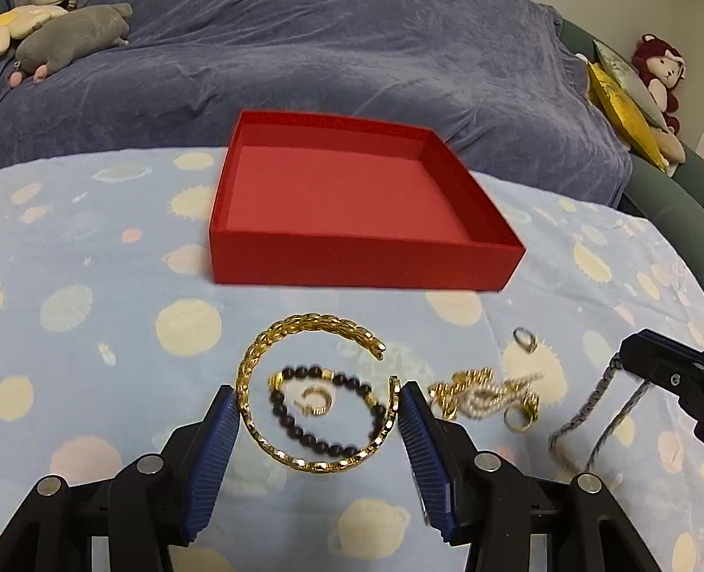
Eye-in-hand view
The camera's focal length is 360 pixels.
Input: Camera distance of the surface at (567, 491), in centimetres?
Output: Approximately 6.3 cm.
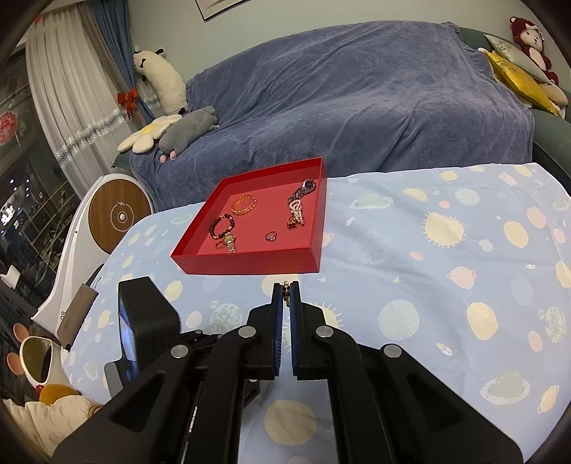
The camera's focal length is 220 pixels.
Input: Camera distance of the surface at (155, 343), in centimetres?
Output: Approximately 9.1 cm.
